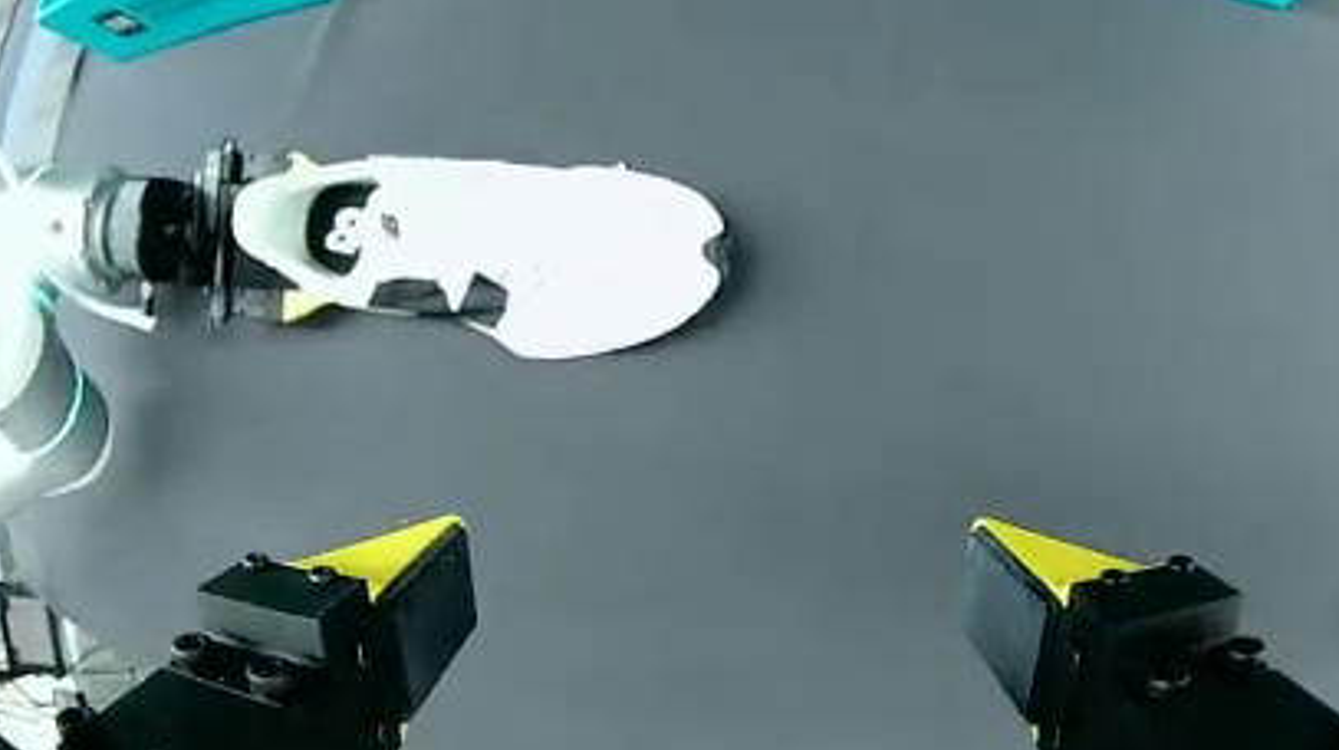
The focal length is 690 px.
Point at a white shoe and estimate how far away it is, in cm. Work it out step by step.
Location: (564, 261)
Edge pixels: (475, 328), (484, 163)
Apparent span = √((484 − 475)² + (328 − 163)²) = 165 px
Real span ≈ 9.1 cm
Depth = focal length × real span / apparent span = 690 × 9.1 / 165 = 38.1 cm
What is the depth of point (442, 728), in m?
0.392
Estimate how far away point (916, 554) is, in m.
0.372
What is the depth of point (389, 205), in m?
0.354
